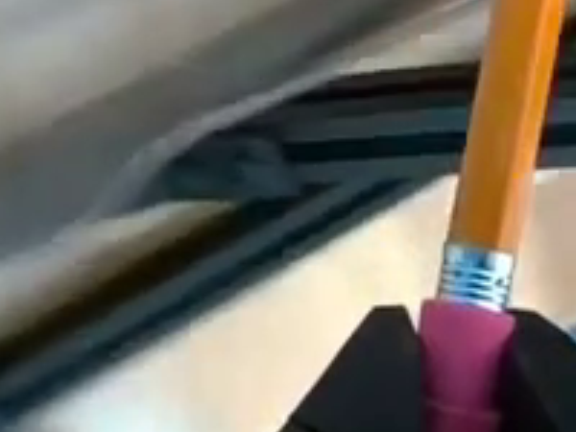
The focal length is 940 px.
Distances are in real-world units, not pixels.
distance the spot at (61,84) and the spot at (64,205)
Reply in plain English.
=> Taking depth into account, the spot at (61,84) and the spot at (64,205) are 3.6 cm apart.
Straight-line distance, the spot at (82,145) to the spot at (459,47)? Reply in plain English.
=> A straight line from the spot at (82,145) to the spot at (459,47) would be 13.0 cm long.
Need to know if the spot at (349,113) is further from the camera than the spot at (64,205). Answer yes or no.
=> no
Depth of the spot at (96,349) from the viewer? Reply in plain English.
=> The picture puts the spot at (96,349) at a depth of 30.4 cm.
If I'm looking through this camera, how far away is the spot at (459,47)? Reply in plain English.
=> The camera depth at the spot at (459,47) is 31.9 cm.
